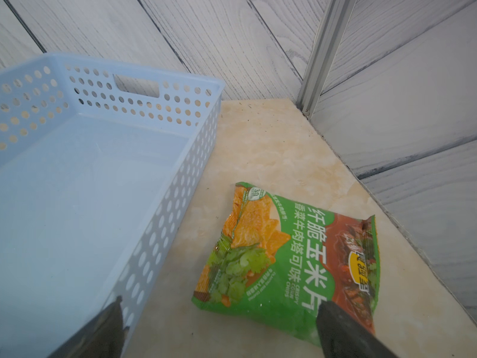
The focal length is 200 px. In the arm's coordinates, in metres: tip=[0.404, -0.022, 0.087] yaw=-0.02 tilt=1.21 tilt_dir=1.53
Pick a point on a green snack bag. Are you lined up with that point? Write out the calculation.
Green snack bag: at (293, 256)
Going straight down, the gripper lands at: (218, 334)
Error right in the image ≈ 0.053 m
Error up in the image ≈ 0.040 m
Image right, in the arm's axes = (cos(yaw), sin(yaw)) = (cos(-0.02), sin(-0.02)) = (1.000, -0.020)
Image up, in the arm's axes = (-sin(yaw), cos(yaw)) = (0.020, 1.000)
Move = error right × image right + error up × image up = 0.053 × (1.000, -0.020) + 0.040 × (0.020, 1.000) = (0.054, 0.039) m
New position = tip + move = (0.404, -0.022) + (0.054, 0.039) = (0.458, 0.017) m
Length of the move = √(0.054² + 0.039²) = 0.067 m
Lined up (within 0.02 m)? 0.067 ≥ 0.02, so no
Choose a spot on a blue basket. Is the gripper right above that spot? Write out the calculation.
Blue basket: at (73, 160)
Going straight down, the gripper lands at: (218, 334)
Error right in the image ≈ -0.181 m
Error up in the image ≈ 0.162 m
Image right, in the arm's axes = (cos(yaw), sin(yaw)) = (cos(-0.02), sin(-0.02)) = (1.000, -0.020)
Image up, in the arm's axes = (-sin(yaw), cos(yaw)) = (0.020, 1.000)
Move = error right × image right + error up × image up = -0.181 × (1.000, -0.020) + 0.162 × (0.020, 1.000) = (-0.178, 0.166) m
New position = tip + move = (0.404, -0.022) + (-0.178, 0.166) = (0.226, 0.144) m
Length of the move = √((-0.178)² + 0.166²) = 0.243 m
Lined up (within 0.02 m)? 0.243 ≥ 0.02, so no
